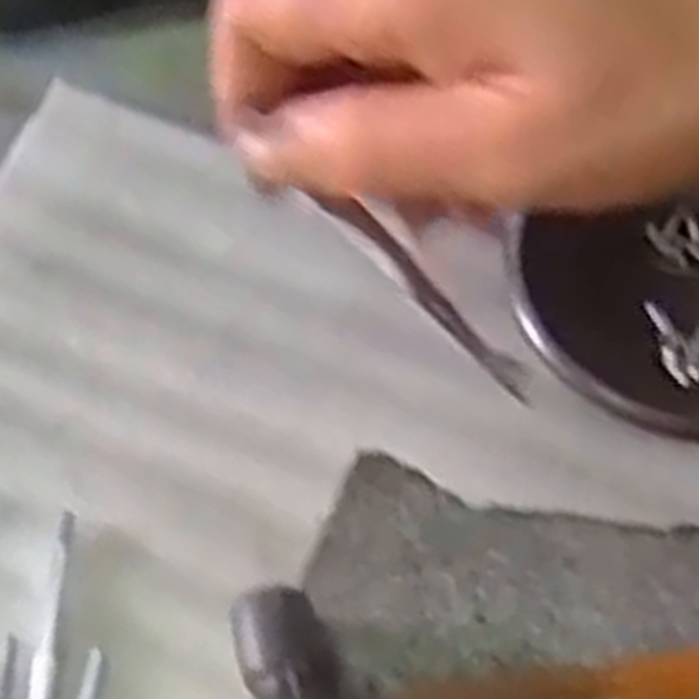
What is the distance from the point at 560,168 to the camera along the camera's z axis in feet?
0.926

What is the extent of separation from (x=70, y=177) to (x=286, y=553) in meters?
0.153

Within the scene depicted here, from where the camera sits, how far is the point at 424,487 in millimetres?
350

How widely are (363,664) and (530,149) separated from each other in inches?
4.83

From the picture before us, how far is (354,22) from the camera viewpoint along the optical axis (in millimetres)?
280

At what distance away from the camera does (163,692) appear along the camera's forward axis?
0.372m

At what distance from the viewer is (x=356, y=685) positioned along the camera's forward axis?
0.316 m

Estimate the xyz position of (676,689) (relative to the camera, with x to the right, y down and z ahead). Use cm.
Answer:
(7.1, 7.4, 31.1)

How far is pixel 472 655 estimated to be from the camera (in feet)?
1.074

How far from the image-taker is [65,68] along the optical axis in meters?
0.494

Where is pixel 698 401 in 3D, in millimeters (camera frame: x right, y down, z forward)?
(101, 16, 427)

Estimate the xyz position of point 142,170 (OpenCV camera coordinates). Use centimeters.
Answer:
(-6.9, -5.9, 46.9)

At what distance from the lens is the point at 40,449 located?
0.408 metres

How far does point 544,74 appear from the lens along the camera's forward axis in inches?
10.70
